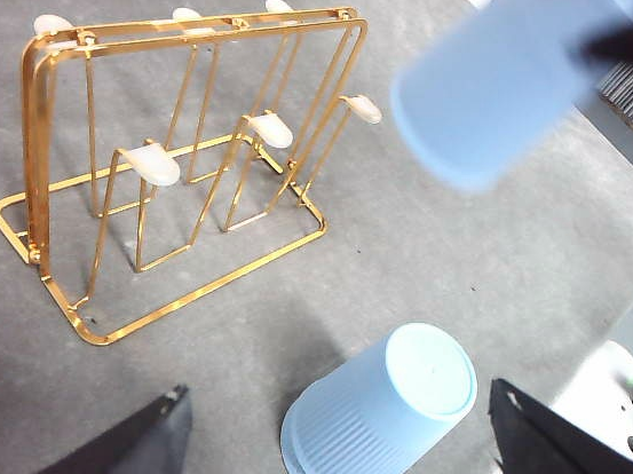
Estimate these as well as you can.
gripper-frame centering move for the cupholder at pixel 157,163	90 millimeters to the left, 33 millimeters up
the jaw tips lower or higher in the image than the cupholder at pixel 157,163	lower
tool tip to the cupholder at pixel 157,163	176 millimeters
